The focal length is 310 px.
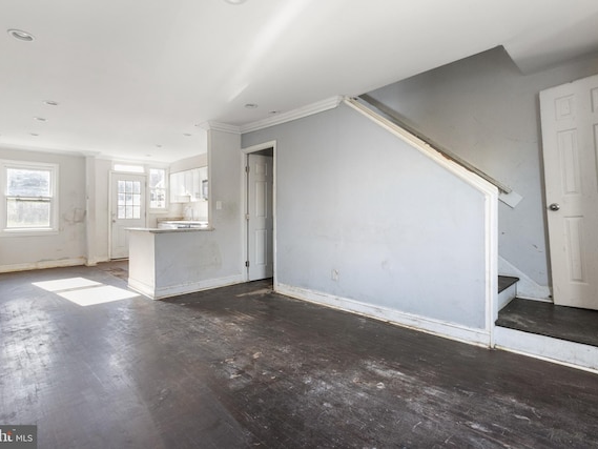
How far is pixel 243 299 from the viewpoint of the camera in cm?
397

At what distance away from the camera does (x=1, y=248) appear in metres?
5.85

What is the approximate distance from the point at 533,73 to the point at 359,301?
290cm

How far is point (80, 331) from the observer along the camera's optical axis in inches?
114

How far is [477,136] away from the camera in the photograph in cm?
342

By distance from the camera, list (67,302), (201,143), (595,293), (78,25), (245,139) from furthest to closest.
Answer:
(201,143) > (245,139) > (67,302) > (595,293) > (78,25)

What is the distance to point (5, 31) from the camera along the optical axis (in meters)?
2.22

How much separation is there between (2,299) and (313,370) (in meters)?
4.42

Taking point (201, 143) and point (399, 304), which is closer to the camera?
point (399, 304)

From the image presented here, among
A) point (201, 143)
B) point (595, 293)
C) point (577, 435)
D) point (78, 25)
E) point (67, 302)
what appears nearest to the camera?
point (577, 435)

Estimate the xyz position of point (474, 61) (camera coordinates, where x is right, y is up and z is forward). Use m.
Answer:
(1.97, 1.83, 3.42)

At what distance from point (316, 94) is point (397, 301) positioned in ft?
7.81

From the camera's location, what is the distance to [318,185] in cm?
377

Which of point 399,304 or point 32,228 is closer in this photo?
point 399,304

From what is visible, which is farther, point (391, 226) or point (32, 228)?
point (32, 228)

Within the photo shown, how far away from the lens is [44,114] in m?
4.09

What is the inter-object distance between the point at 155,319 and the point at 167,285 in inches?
36.3

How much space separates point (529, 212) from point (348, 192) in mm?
1844

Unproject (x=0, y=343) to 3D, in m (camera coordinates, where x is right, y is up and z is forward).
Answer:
(-2.57, -1.02, 2.65)

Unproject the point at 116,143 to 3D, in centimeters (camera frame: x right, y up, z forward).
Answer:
(-348, 154, 584)

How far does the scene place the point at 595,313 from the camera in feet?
8.48

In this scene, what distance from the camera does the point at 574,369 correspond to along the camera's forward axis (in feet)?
6.87

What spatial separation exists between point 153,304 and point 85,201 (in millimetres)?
4455
